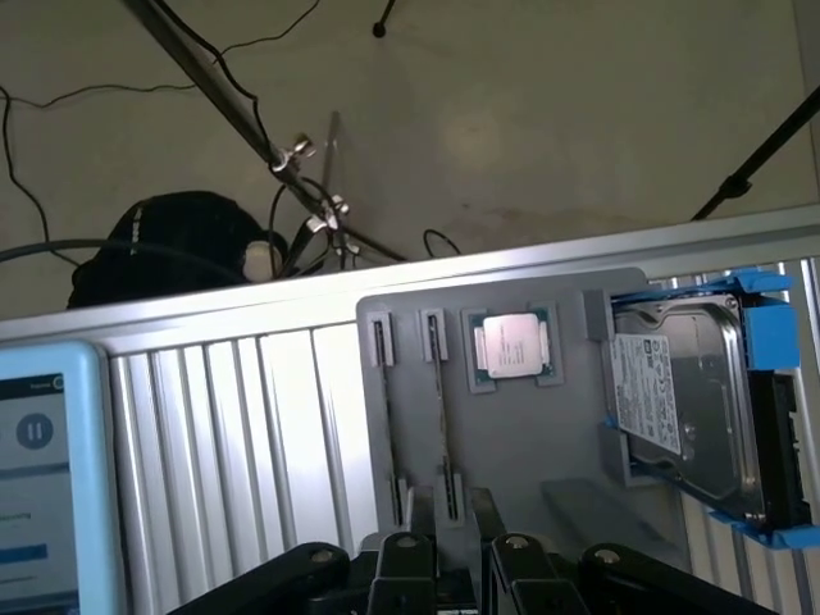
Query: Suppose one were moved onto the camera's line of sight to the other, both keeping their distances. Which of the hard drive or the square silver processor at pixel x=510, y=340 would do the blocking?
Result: The hard drive.
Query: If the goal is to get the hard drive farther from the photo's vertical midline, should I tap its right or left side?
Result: Left.
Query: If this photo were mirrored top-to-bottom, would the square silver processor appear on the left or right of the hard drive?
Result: Left.
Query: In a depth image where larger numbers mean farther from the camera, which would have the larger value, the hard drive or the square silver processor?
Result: The square silver processor.
